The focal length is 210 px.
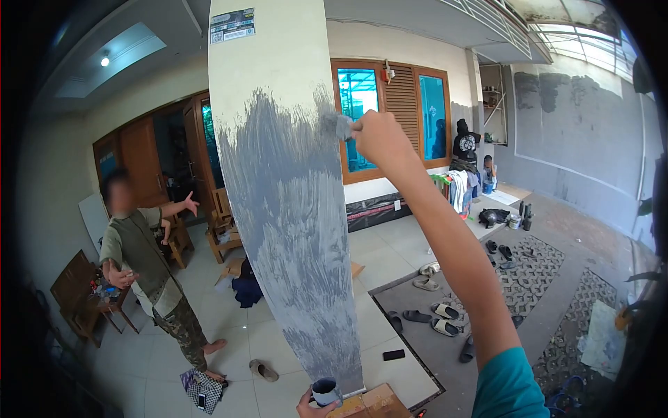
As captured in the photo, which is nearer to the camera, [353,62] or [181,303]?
[181,303]

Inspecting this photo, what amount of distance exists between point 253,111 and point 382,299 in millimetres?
1874

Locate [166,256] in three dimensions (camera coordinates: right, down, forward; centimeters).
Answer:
(-217.4, 60.9, 190.0)

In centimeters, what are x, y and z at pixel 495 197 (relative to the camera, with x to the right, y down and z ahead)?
(287.6, -19.0, 331.6)

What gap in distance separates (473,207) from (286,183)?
3.465m

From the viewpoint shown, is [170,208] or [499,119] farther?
[499,119]

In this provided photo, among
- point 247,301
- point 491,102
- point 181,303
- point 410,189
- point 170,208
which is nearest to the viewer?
point 410,189

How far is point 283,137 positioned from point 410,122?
2.702 meters

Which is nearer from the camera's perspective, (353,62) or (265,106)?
(265,106)

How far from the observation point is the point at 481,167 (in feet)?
11.012

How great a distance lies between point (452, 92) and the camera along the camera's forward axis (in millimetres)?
2650

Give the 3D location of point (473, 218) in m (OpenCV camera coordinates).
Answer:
(1.964, 0.176, 2.813)

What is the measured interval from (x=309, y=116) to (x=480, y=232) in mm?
2809

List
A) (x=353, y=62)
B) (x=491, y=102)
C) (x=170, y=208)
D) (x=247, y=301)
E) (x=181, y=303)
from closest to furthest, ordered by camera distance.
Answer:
(x=181, y=303)
(x=170, y=208)
(x=247, y=301)
(x=353, y=62)
(x=491, y=102)

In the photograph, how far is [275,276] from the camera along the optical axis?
50.3 centimetres

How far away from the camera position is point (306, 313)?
1.899 ft

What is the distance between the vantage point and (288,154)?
422 mm

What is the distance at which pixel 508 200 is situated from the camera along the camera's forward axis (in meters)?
3.175

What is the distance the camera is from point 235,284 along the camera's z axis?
191.8 cm

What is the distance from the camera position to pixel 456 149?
2.822 meters

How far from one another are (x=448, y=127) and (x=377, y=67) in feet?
4.818

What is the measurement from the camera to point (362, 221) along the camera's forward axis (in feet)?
9.240

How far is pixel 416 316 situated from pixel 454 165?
198.7cm
